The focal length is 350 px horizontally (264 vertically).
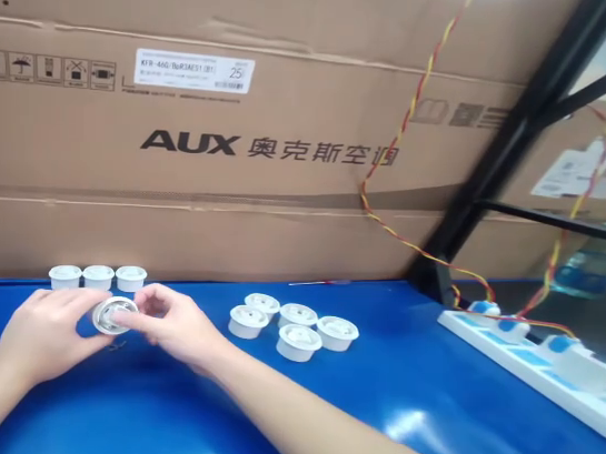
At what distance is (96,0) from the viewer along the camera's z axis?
31.9 centimetres

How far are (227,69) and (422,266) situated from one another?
0.598m

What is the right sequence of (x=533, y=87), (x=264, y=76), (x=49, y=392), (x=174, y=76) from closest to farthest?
(x=49, y=392), (x=174, y=76), (x=264, y=76), (x=533, y=87)

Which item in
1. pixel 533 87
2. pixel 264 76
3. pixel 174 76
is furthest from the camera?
pixel 533 87

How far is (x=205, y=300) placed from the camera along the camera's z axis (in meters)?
0.628

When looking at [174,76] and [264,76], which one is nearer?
[174,76]

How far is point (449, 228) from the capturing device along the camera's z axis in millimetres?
777

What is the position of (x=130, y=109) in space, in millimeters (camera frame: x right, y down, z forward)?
(-199, -193, 389)

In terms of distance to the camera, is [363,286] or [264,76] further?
[363,286]

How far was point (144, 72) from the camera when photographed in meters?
0.377

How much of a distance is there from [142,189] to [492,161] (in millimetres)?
554

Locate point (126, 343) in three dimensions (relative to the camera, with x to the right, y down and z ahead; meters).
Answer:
(-0.201, 0.189, 0.384)

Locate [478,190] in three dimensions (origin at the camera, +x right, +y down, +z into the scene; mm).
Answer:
(256, -79, 741)

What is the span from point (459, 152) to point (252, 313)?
47.0 centimetres

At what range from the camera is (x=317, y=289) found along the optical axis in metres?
0.724

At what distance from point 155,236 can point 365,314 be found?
0.437 metres

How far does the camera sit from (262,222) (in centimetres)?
58.6

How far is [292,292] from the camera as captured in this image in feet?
2.299

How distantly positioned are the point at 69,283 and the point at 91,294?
0.713 feet

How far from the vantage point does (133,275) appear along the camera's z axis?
1.644 ft

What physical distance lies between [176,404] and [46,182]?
1.237ft

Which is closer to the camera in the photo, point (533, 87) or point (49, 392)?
point (49, 392)

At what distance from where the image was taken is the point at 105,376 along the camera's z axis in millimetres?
329
